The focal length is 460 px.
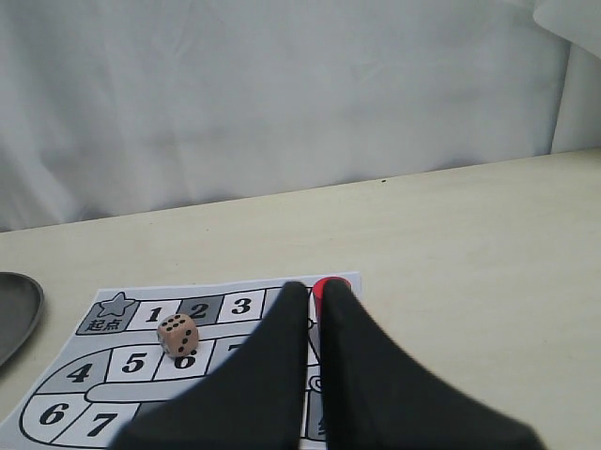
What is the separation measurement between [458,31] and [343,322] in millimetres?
659

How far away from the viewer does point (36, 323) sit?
0.482m

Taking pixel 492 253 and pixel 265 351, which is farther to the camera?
pixel 492 253

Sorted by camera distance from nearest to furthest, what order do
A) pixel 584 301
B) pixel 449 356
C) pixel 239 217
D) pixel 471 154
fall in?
pixel 449 356 < pixel 584 301 < pixel 239 217 < pixel 471 154

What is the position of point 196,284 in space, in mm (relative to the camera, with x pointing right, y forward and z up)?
(-116, 526, -88)

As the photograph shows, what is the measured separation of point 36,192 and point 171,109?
246 mm

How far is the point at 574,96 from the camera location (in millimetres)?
703

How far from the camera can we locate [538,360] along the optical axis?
0.373 meters

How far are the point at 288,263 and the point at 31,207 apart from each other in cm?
43.6

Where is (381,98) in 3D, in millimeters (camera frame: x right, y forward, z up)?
(122, 687, 160)

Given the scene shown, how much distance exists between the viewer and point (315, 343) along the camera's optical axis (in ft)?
1.369

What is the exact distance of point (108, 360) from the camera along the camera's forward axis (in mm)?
433

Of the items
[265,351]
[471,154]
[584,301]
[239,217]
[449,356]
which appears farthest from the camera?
[471,154]

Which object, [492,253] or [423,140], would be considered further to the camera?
[423,140]

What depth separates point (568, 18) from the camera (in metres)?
0.626

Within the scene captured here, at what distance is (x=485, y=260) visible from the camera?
50.4cm

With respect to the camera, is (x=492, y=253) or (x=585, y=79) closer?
(x=492, y=253)

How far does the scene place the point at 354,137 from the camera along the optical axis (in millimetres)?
709

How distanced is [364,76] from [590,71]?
33.0 centimetres

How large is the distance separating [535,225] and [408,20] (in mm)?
320

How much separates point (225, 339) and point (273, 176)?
337 mm

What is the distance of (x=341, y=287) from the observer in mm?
112

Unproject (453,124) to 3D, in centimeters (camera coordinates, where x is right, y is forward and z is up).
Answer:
(23.7, 71.6, 12.7)
